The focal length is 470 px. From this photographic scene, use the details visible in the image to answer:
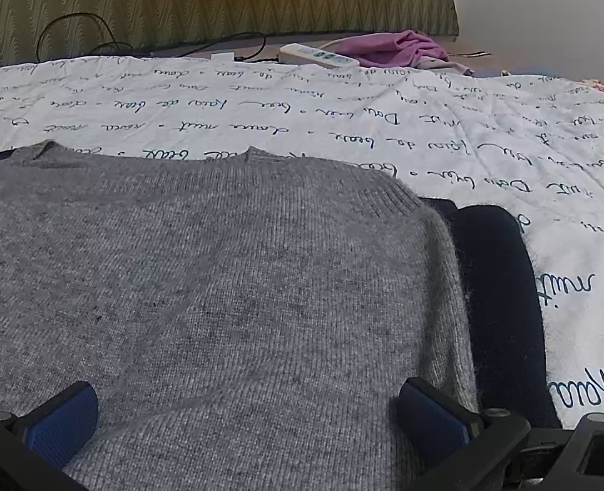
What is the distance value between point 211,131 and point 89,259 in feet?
0.688

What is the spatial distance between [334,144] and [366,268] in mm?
180

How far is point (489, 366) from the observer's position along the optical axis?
0.144 m

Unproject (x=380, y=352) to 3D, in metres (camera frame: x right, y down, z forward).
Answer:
(0.028, 0.037, 0.161)

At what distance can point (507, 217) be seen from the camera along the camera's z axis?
0.717 ft

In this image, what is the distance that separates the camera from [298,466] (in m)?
0.121

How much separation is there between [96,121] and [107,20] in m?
0.713

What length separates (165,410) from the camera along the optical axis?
0.442ft

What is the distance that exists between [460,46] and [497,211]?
168.2cm

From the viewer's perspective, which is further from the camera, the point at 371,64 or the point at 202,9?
the point at 202,9

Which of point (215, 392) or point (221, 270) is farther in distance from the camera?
point (221, 270)

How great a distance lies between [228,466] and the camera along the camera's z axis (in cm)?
11.9

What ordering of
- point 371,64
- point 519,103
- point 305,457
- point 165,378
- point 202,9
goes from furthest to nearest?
point 202,9, point 371,64, point 519,103, point 165,378, point 305,457

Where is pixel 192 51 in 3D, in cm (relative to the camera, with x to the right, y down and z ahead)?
(-25.8, -48.3, 106.6)

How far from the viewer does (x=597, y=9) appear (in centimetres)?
140.6

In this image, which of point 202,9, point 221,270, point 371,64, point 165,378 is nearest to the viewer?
point 165,378

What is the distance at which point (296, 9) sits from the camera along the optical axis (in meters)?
1.279

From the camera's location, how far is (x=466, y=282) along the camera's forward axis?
0.183m

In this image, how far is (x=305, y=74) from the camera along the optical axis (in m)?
0.589

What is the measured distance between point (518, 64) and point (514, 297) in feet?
5.072

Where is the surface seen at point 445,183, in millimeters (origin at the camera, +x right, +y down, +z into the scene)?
(97, -42, 304)

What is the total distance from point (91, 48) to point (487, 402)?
107.9 centimetres
